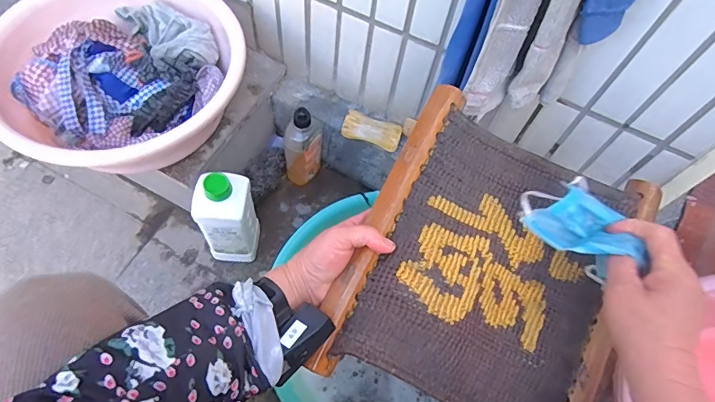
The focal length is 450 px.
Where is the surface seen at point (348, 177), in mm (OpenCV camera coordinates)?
(-20, -51, 970)

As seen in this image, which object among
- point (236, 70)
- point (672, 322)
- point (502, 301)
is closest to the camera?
point (672, 322)

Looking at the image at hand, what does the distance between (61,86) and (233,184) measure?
278 mm

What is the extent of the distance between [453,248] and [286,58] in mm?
552

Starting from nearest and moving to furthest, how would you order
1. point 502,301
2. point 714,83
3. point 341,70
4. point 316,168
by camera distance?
1. point 502,301
2. point 714,83
3. point 341,70
4. point 316,168

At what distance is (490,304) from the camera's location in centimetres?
44.4

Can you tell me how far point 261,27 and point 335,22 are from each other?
16.0 centimetres

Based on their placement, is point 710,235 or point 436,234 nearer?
point 436,234

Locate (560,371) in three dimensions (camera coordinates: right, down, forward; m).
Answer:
(0.198, 0.166, 0.436)

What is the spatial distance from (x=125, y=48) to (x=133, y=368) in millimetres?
538

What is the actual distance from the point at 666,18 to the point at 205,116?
0.585 meters

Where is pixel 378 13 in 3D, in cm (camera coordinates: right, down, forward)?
(3.2, -28.2, 67.3)

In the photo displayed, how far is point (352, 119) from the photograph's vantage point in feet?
2.717

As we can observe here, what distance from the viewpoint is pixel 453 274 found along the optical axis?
0.440 meters

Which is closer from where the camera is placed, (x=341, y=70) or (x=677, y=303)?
(x=677, y=303)

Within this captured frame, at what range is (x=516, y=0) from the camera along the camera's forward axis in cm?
45.1

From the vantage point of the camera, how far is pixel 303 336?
1.298 ft

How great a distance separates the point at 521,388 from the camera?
1.402ft

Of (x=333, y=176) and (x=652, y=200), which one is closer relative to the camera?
(x=652, y=200)

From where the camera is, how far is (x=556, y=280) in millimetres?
462

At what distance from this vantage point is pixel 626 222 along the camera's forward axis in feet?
1.301

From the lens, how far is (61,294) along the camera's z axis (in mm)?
363

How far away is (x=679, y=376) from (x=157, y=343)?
0.382 m
